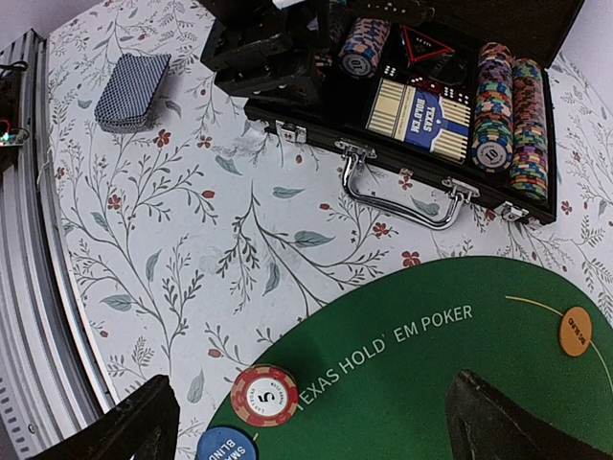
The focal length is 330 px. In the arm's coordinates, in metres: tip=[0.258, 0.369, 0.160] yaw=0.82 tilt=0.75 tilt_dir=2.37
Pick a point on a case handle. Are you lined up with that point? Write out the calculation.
Case handle: pixel (461, 194)
Spot straight below the gripper: (308, 356)
Gap right in the image: about 0.129 m
Gap up in the image: about 0.120 m
Image right, in the arm's axes = (cos(yaw), sin(yaw)) = (cos(0.82), sin(0.82)) = (0.682, 0.731)
Image up, in the arm's axes = (-sin(yaw), cos(yaw)) = (-0.731, 0.682)
Move = gap right * image right + gap up * image up = 0.129 * (0.682, 0.731) + 0.120 * (-0.731, 0.682) = (0.000, 0.176) m
Goal = tip + move = (0.258, 0.369) + (0.000, 0.176) = (0.258, 0.545) m
Length of the move = sqrt(0.000^2 + 0.176^2) = 0.176 m
Lined up (within 0.02 m)? 0.176 >= 0.02, so no
